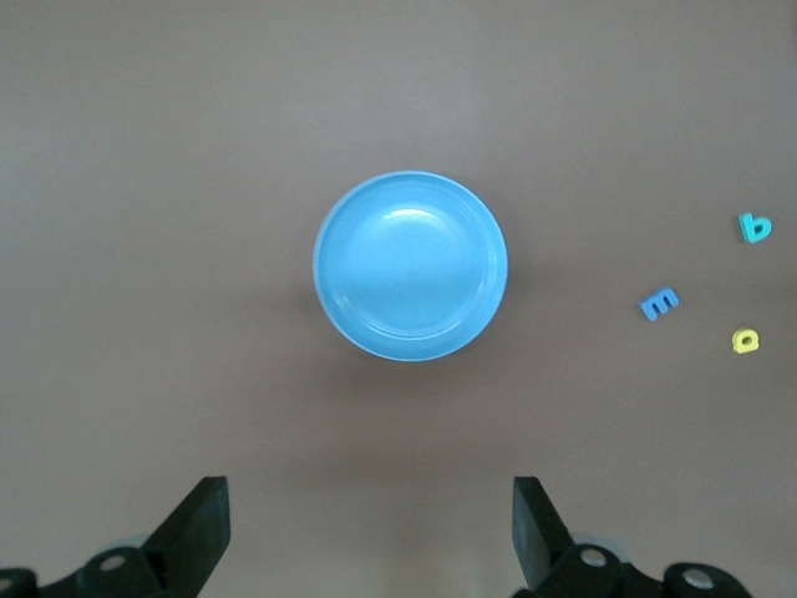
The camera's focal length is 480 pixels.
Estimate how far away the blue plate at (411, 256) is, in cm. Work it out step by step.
Actual size ≈ 19.7 cm
Opposite edges: (342, 198), (478, 333)
Apparent size = √((478 - 342)² + (333 - 198)²) = 192 px
Distance from the camera = focal length · actual size / apparent size = 480 · 19.7 / 192 = 49.2 cm
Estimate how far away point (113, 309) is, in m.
0.529
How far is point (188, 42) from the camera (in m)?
0.468
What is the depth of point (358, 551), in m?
0.597
